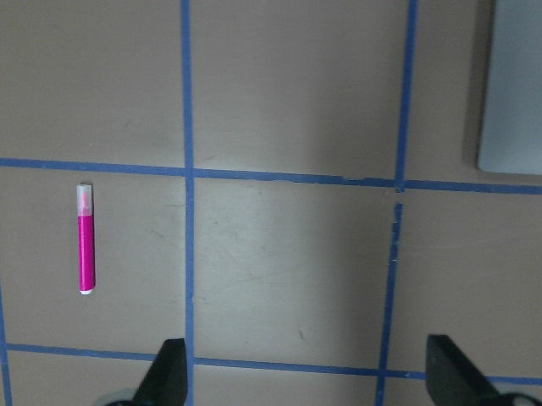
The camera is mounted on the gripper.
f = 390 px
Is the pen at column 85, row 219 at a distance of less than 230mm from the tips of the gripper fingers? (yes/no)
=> no
